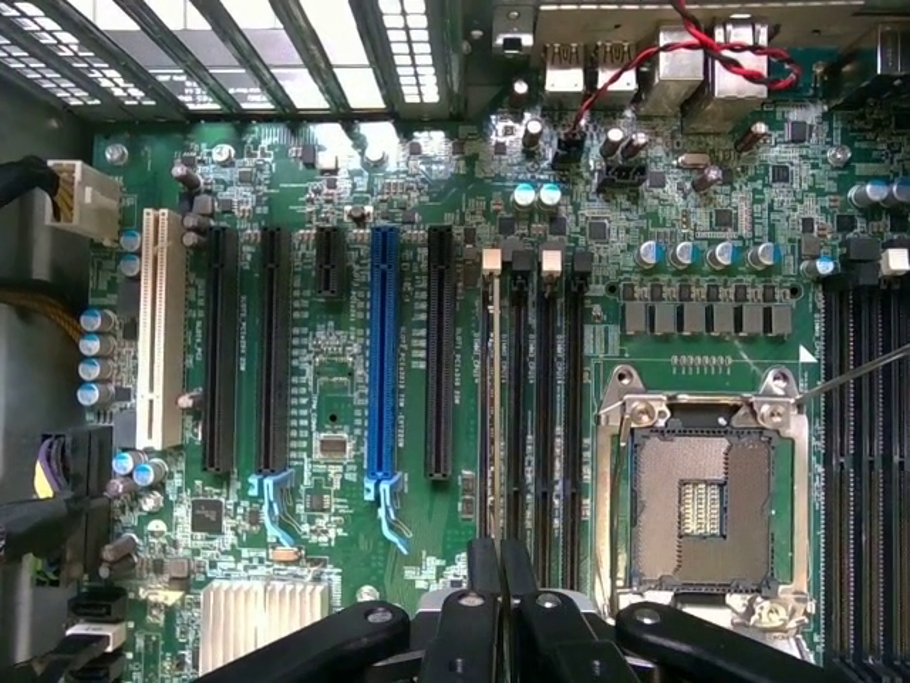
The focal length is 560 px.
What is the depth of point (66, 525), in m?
0.16
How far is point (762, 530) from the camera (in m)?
0.20
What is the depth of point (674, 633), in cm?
9.0
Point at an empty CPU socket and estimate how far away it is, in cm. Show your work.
Pixel: (705, 505)
Opposite edges: (703, 591), (706, 429)
Apparent size = √((706 − 703)² + (591 − 429)²) = 162 px
Actual size ≈ 5.8 cm
Distance = focal length × actual size / apparent size = 560 × 5.8 / 162 = 20.0 cm
